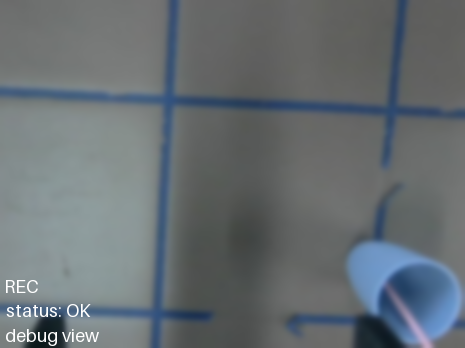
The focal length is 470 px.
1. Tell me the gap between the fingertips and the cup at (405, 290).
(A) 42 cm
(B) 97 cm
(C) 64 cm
A
